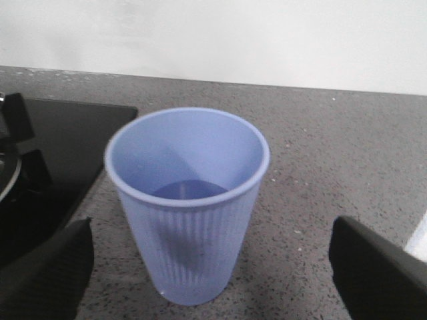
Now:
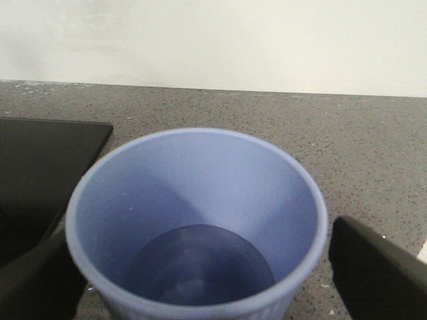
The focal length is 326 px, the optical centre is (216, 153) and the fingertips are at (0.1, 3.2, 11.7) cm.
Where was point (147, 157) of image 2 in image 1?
[160, 127]
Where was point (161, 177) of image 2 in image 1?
[169, 142]
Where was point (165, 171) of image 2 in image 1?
[173, 139]
